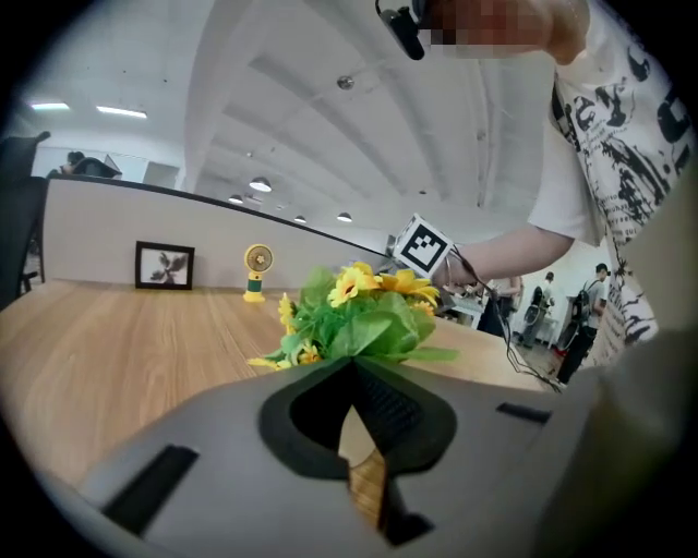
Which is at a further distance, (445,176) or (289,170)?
(289,170)

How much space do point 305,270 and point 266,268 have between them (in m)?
0.245

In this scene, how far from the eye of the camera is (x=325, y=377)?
7.8 centimetres

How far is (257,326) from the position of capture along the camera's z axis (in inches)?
11.16

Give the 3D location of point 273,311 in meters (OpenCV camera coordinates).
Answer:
(-0.185, 0.084, 0.372)

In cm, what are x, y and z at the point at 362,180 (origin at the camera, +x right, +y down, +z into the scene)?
(40.4, -299.8, 467.0)

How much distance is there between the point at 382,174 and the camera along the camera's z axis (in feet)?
13.760

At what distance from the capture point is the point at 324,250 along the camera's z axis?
2.334 ft

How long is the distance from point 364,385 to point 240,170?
651.3 cm

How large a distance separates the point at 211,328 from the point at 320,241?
52.6 centimetres

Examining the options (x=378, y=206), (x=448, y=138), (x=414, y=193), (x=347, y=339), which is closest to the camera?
(x=347, y=339)

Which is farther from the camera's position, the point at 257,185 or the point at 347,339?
the point at 257,185

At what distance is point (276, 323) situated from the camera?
0.320 m

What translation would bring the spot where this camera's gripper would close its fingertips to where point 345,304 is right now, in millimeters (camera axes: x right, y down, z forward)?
(-12, -31, 20)

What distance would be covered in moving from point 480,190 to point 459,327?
447.1 cm

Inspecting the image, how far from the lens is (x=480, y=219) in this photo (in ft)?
13.182

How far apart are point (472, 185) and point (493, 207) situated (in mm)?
1180

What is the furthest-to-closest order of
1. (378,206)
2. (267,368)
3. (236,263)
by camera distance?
(378,206), (236,263), (267,368)

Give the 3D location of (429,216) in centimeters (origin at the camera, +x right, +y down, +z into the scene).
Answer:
(259.7, -197.3, 488.6)

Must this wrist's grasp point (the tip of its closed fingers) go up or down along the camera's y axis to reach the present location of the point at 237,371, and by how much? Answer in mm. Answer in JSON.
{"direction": "down", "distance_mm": 63}

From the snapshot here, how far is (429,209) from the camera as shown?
4.837 meters

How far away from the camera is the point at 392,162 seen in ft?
11.747

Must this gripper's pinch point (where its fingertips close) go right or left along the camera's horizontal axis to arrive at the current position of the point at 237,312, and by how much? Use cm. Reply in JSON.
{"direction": "left", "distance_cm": 25.2}

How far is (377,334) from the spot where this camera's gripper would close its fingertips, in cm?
1.8

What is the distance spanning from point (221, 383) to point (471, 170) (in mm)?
4694

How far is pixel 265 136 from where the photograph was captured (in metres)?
2.867

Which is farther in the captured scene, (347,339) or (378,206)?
(378,206)
